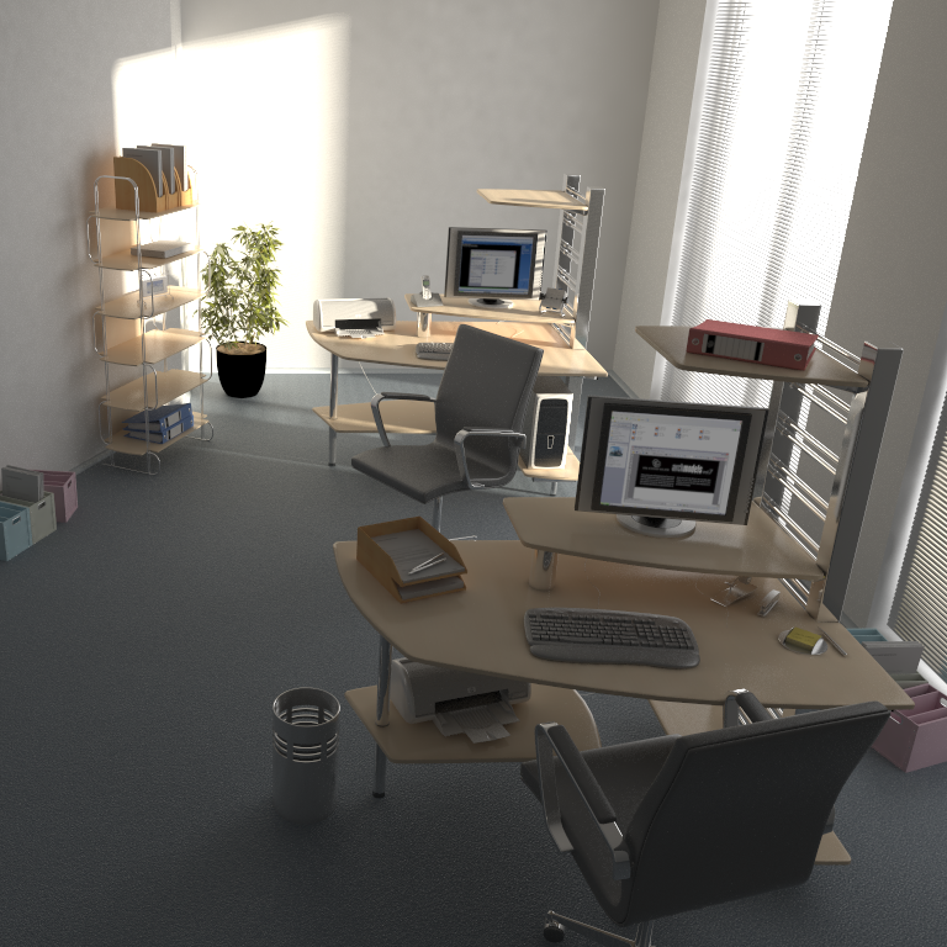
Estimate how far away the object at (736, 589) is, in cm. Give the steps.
Edge pixels: (711, 600), (750, 581)
Physical span ≈ 13.4 cm
Apparent span = √((750 − 711)² + (600 − 581)²) = 43 px
Focal length ≈ 1090 px
Distance from the camera = focal length × physical span ÷ apparent span = 1090 × 13.4 ÷ 43 = 339.7 cm
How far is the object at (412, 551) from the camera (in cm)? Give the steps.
Edge pixels: (359, 560), (452, 544)
Physical span ≈ 29.1 cm
Apparent span = √((452 − 359)² + (560 − 544)²) = 94 px
Distance from the camera = focal length × physical span ÷ apparent span = 1090 × 29.1 ÷ 94 = 337.4 cm
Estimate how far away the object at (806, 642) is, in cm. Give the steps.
Edge pixels: (779, 633), (828, 649)
Physical span ≈ 14.4 cm
Apparent span = √((828 − 779)² + (649 − 633)²) = 52 px
Distance from the camera = focal length × physical span ÷ apparent span = 1090 × 14.4 ÷ 52 = 301.8 cm
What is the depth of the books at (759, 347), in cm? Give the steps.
Edge pixels: (688, 333), (813, 353)
Physical span ≈ 36.5 cm
Apparent span = √((813 − 688)² + (353 − 333)²) = 127 px
Distance from the camera = focal length × physical span ÷ apparent span = 1090 × 36.5 ÷ 127 = 313.3 cm
